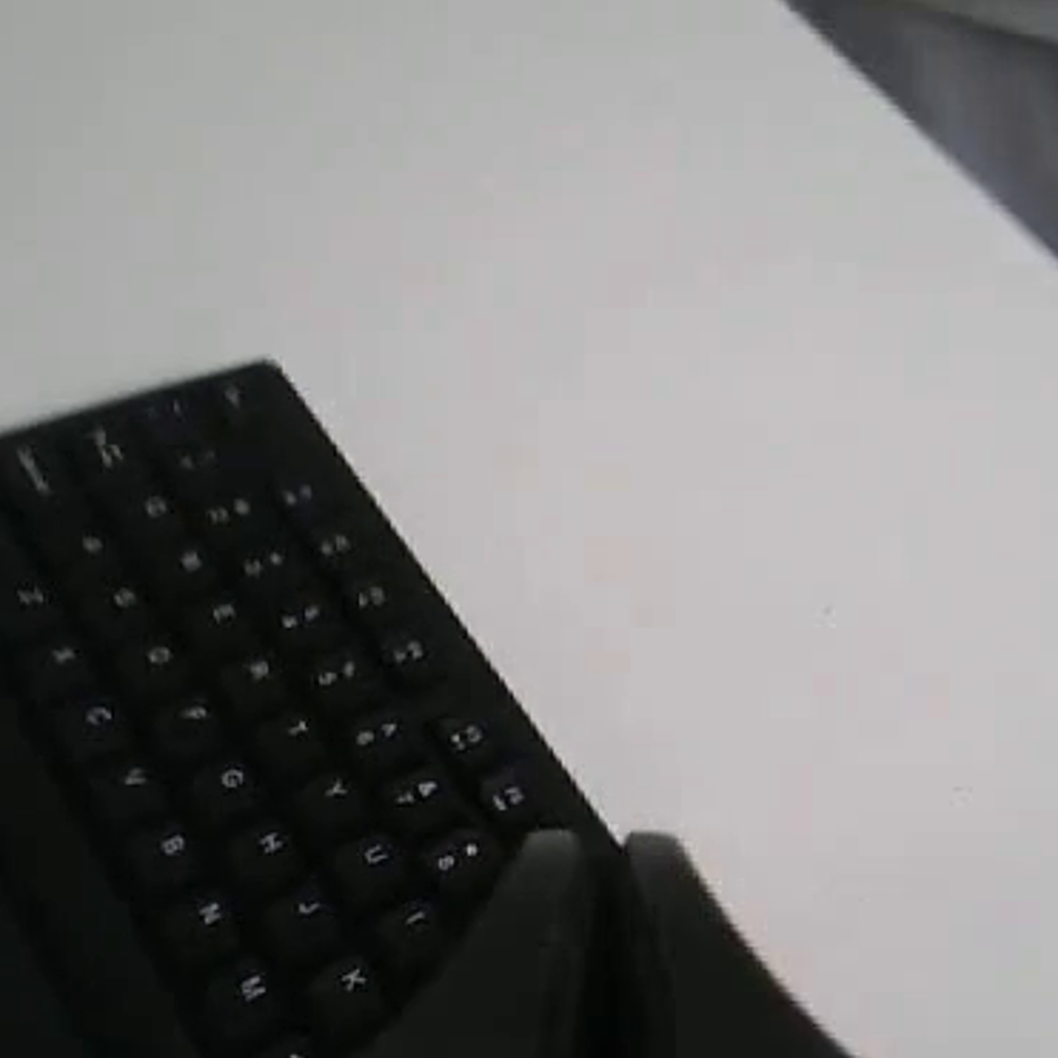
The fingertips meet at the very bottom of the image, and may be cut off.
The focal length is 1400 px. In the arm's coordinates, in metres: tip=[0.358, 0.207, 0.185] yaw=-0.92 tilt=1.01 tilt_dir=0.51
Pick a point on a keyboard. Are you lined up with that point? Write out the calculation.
Keyboard: at (129, 731)
Going straight down, the gripper lands: below the image
Error right in the image ~ -0.066 m
Error up in the image ~ 0.133 m
Image right, in the arm's axes = (cos(yaw), sin(yaw)) = (cos(-0.92), sin(-0.92)) = (0.606, -0.796)
Image up, in the arm's axes = (-sin(yaw), cos(yaw)) = (0.796, 0.606)
Move = error right * image right + error up * image up = -0.066 * (0.606, -0.796) + 0.133 * (0.796, 0.606) = (0.066, 0.133) m
Goal = tip + move = (0.358, 0.207) + (0.066, 0.133) = (0.424, 0.340) m
Distance to move = sqrt(0.066**2 + 0.133**2) = 0.148 m
Lined up (within 0.02 m)? 0.148 >= 0.02, so no
